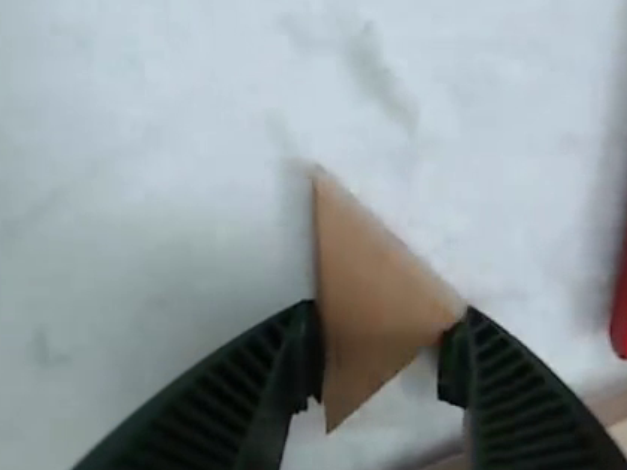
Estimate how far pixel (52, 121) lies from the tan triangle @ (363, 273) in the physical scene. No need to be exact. My estimate is 6 cm.
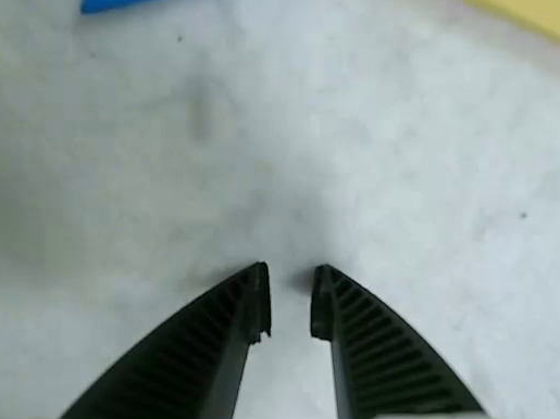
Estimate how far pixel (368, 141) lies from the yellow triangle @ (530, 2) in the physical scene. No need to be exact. My estimate is 4 cm.
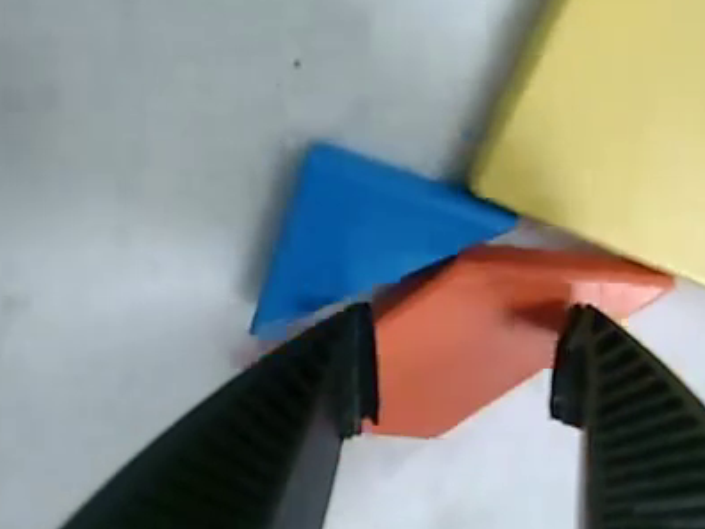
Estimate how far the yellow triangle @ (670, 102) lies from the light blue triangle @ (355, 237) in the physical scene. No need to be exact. My estimate is 5 cm.
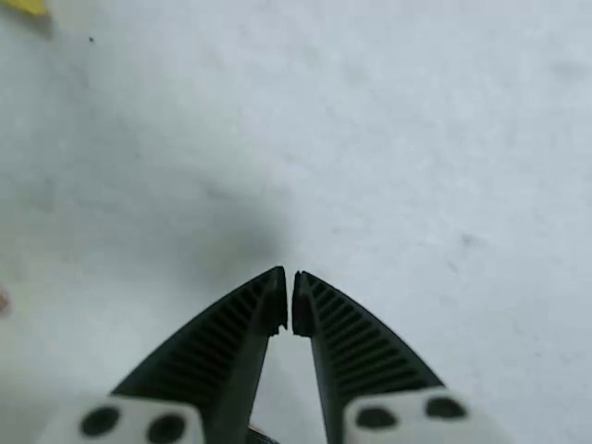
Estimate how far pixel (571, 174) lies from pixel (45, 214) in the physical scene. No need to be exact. My estimate is 16 cm.
